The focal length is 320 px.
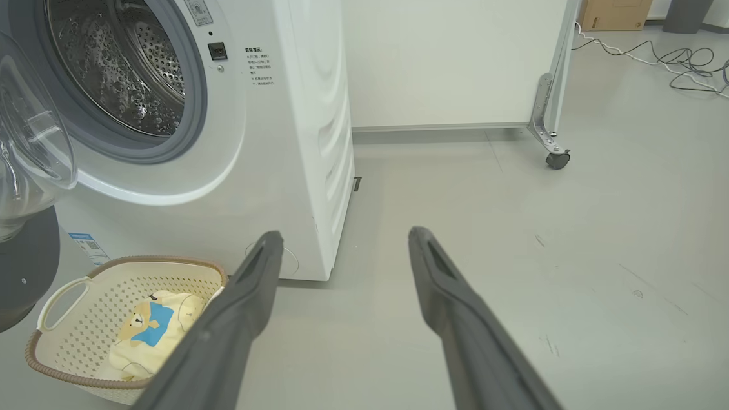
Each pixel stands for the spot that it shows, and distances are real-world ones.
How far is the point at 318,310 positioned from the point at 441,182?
538mm

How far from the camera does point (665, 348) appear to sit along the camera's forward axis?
53.8 centimetres

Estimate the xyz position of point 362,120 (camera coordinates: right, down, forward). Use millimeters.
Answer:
(-6, -292, 1119)

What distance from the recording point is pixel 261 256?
3.75 inches

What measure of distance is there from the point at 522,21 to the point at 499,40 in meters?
0.074

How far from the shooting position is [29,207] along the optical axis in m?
0.354

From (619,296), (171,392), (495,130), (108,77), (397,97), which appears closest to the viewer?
(171,392)

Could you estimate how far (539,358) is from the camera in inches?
21.25

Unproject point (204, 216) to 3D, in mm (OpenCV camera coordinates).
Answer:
(-297, 23, 583)

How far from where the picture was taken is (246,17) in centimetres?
36.4

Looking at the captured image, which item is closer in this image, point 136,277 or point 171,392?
point 171,392

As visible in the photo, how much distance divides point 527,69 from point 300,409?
105.9 centimetres

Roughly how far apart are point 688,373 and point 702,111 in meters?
1.227

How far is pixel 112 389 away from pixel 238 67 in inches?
18.06

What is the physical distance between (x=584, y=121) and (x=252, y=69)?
1269mm

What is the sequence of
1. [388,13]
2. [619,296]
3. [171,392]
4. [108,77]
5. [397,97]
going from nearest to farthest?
[171,392], [108,77], [619,296], [388,13], [397,97]

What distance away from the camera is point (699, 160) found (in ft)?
3.150

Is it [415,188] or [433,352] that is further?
[415,188]

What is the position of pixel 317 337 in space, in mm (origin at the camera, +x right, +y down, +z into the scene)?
(-85, 245, 592)

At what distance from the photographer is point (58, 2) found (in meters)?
0.472

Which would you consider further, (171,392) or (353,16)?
(353,16)

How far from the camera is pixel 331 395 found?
1.682 feet

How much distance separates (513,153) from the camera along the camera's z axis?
1072 mm
